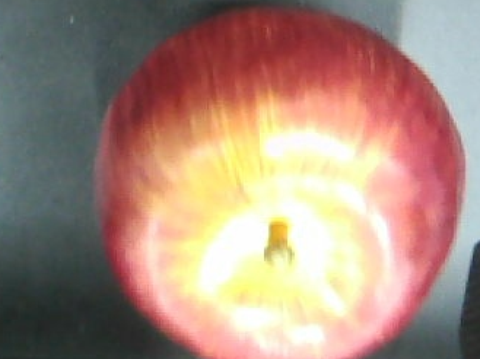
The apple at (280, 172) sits 23 mm from the gripper's fingertips.
